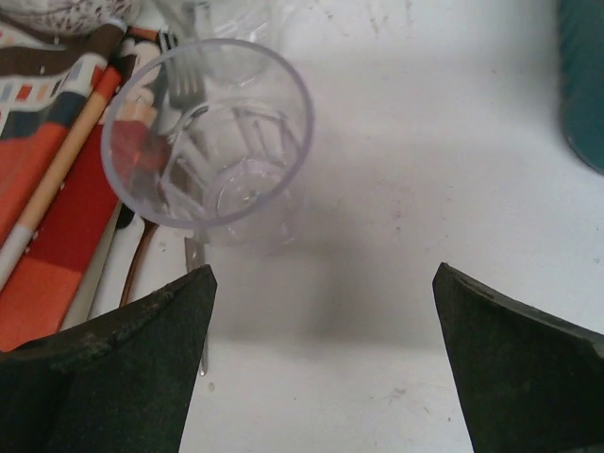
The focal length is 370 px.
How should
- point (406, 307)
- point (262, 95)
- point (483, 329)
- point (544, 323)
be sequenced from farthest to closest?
point (406, 307) → point (262, 95) → point (483, 329) → point (544, 323)

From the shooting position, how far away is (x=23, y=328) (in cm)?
19.0

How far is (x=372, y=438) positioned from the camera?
0.183m

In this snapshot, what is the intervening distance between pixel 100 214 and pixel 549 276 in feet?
0.819

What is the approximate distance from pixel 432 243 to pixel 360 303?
53mm

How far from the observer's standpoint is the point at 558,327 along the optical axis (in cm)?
7.4

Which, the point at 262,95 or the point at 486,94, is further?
the point at 486,94

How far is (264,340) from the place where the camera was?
20.3 centimetres

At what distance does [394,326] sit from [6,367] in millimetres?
174

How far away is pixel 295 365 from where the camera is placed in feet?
0.646

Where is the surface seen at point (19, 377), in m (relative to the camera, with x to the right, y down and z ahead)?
(-0.043, 0.022, 0.055)

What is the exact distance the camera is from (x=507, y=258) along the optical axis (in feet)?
0.662

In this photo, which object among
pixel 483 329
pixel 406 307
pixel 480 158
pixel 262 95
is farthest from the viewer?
pixel 480 158

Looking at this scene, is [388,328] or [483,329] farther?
[388,328]

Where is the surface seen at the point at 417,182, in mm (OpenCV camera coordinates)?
(69, -27, 221)

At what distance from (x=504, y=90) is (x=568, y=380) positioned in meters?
0.215

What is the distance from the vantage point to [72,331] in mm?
82

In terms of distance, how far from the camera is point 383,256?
21.0cm

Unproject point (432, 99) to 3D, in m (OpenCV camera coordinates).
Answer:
(0.084, -0.083, 0.237)

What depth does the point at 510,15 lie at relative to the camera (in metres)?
0.249

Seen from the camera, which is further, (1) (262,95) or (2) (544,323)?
(1) (262,95)

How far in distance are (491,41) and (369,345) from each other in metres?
0.213

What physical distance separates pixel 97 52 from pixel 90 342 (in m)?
0.232
